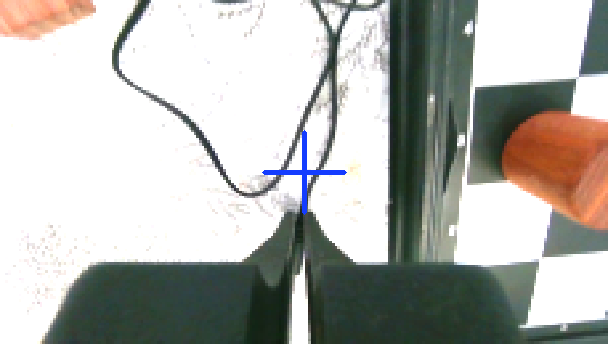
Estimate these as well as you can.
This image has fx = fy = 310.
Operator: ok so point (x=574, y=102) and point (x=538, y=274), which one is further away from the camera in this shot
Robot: Point (x=538, y=274).
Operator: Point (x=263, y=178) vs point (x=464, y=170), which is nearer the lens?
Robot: Point (x=464, y=170).
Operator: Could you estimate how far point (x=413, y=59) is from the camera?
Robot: ~10.7 cm.
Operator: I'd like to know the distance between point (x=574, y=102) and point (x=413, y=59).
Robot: ~5.5 cm.
